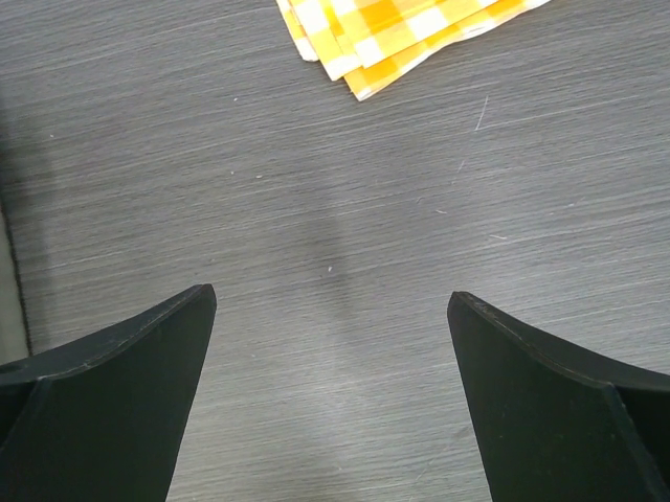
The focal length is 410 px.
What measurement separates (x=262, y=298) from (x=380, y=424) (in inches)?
5.28

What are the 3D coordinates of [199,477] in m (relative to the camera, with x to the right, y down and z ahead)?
(-0.110, 0.182, 0.325)

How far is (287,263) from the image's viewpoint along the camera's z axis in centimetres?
32.0

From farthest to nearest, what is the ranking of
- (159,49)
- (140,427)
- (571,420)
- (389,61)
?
(159,49) → (389,61) → (140,427) → (571,420)

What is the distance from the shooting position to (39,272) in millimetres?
331

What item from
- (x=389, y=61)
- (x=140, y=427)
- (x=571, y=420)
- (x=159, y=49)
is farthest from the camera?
(x=159, y=49)

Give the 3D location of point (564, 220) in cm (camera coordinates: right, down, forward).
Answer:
(17.3, -2.3, 30.9)

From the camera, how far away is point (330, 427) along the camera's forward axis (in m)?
0.319

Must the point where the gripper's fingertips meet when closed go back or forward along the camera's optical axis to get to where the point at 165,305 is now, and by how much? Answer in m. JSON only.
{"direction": "back", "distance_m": 0.029}

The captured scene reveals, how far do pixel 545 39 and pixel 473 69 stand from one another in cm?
5.9

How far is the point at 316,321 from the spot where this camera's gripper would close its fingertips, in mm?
174

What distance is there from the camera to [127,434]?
0.294 ft

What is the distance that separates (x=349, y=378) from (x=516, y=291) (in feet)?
0.475

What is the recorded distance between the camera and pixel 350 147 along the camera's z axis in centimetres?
31.7

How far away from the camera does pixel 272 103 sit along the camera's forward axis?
320mm

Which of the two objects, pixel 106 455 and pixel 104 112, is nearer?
pixel 106 455

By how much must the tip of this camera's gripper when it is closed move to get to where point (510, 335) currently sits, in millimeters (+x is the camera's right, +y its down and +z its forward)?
(45, 2, -51)

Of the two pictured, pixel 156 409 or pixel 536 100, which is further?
pixel 536 100

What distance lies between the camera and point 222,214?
323mm

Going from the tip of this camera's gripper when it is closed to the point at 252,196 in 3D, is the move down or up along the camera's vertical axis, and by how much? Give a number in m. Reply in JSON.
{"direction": "up", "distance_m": 0.061}

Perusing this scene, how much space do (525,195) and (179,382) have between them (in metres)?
0.281

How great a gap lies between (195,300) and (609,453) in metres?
0.113

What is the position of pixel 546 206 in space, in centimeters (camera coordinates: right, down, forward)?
(16.0, -3.3, 30.9)

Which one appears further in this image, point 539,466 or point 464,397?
point 464,397

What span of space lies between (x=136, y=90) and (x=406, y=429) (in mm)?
343

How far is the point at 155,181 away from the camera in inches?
12.81

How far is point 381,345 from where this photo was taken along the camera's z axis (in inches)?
12.47
